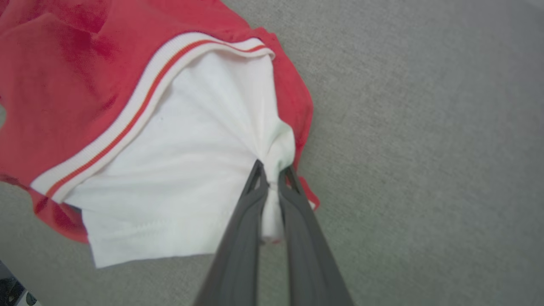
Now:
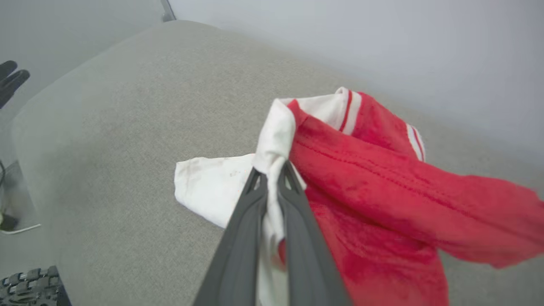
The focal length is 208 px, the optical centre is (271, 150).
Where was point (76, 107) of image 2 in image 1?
out of view
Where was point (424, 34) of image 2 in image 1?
out of view
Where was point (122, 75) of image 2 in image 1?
out of view
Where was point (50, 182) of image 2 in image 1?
out of view
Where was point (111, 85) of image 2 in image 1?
out of view
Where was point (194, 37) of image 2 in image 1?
out of view
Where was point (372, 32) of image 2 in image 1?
out of view
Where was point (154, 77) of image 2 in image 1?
out of view
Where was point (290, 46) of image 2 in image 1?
out of view
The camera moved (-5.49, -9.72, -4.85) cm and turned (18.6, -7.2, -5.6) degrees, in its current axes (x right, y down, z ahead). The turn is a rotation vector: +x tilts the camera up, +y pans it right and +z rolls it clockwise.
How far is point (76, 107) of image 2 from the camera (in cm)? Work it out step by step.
Match in image 1: out of view, so can't triangulate
Depth ≈ 39.3 cm
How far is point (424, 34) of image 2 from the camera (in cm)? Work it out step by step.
Match in image 1: out of view, so can't triangulate
Depth ≈ 38.9 cm
